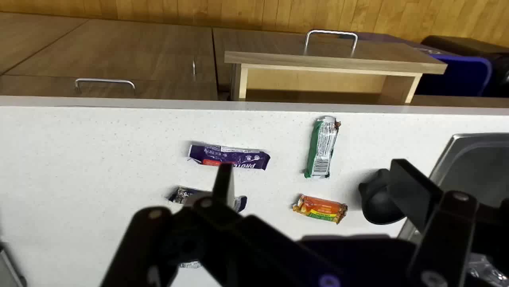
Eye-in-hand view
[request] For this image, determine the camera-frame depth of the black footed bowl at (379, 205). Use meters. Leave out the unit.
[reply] 0.60
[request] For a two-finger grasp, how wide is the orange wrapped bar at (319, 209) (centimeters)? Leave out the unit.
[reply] 5
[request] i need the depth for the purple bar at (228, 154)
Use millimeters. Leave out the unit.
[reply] 520
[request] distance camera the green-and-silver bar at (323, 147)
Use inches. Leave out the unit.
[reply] 21
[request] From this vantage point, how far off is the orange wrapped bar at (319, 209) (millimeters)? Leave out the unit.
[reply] 631
